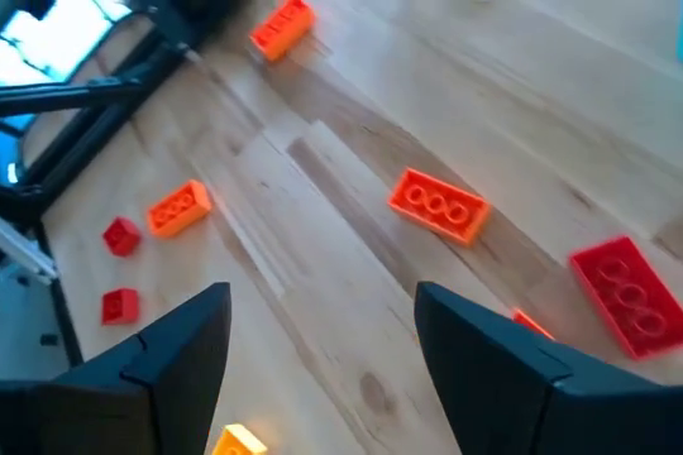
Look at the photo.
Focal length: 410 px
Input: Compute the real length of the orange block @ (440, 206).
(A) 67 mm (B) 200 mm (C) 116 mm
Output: (A)
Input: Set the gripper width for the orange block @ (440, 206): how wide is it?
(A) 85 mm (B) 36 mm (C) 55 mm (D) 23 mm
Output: (B)
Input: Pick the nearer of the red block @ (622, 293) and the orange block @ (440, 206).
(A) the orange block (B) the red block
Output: (B)
